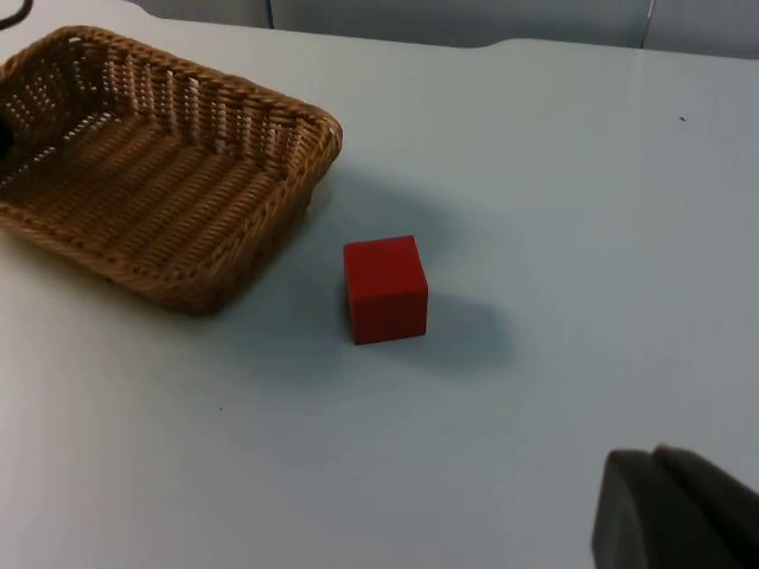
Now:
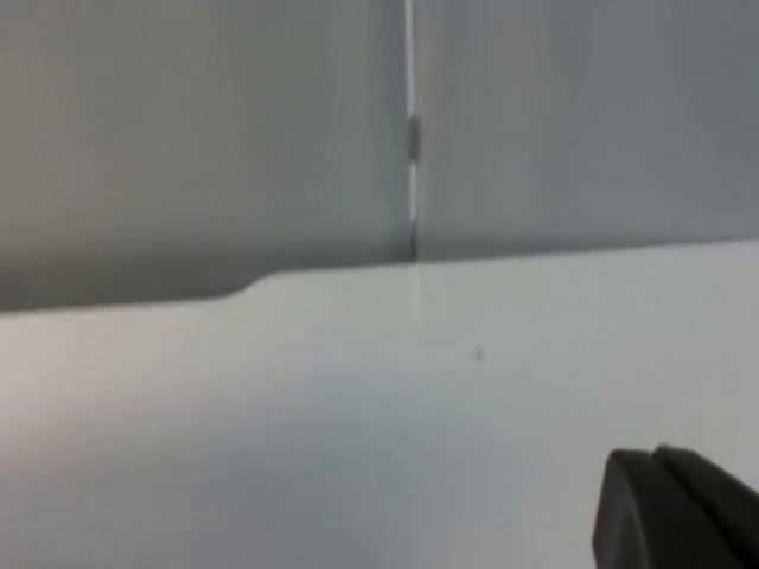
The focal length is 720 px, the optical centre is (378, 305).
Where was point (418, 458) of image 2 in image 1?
[619, 172]
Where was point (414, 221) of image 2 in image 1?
[649, 18]
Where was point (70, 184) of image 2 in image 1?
out of view
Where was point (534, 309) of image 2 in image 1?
[742, 99]
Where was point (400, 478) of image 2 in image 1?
[601, 181]
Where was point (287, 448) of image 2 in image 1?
[514, 148]
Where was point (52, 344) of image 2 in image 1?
[339, 55]
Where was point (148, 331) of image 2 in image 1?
[412, 59]
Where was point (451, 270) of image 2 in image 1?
[673, 61]
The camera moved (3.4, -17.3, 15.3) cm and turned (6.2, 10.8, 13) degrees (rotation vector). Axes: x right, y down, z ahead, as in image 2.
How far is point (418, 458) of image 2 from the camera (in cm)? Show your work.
In image 1: (619, 172)
Lens distortion: small
With the camera's turn undone = (619, 172) rotated by (-6.2, -10.8, -13) degrees = (449, 222)
Shift in y = 222 - 458 = -236 px
Pixels from centre = 222 - 305 = -83 px
Depth = (focal length · move down - pixels from centre · move ahead) / shift = (720 · (-17.3) - (-83) · 15.3) / (-236) = (-12456 - (-1269.9)) / (-236) = -11186.1 / (-236) = 47.4 cm
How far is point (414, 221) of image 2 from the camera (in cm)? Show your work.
In image 1: (649, 18)
Lens distortion: small
With the camera's turn undone = (649, 18) rotated by (-6.2, -10.8, -13) degrees = (440, 80)
Shift in y = 80 - 221 = -141 px
Pixels from centre = 80 - 305 = -225 px
Depth = (focal length · move down - pixels from centre · move ahead) / shift = (720 · (-17.3) - (-225) · 15.3) / (-141) = (-12456 - (-3442.5)) / (-141) = -9013.5 / (-141) = 63.9 cm
